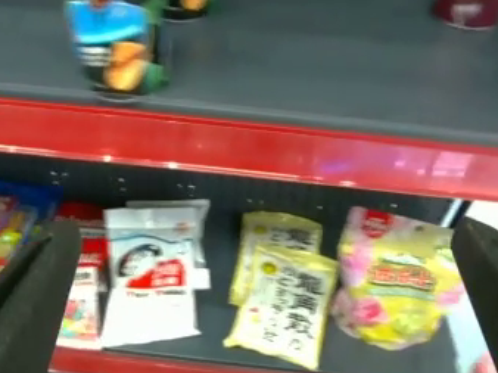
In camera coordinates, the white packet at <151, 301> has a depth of 71.9 centimetres.
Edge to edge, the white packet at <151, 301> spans 11.7 centimetres.
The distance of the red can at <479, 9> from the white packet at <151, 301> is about 53.2 centimetres.
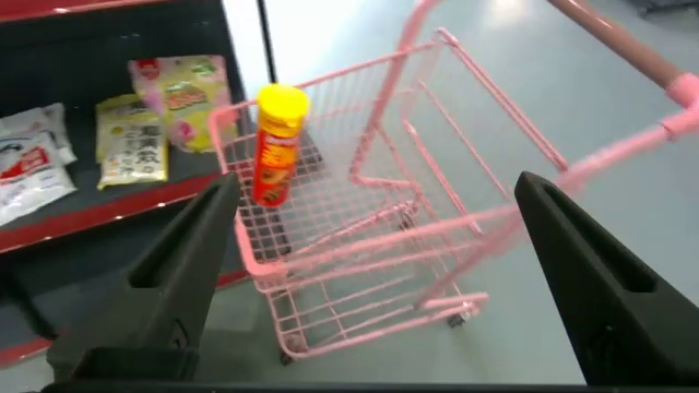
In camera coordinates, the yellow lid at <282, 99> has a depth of 48.1 centimetres.
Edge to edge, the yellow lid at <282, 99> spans 6.7 centimetres.
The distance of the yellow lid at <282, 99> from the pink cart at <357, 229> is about 74.7 centimetres.
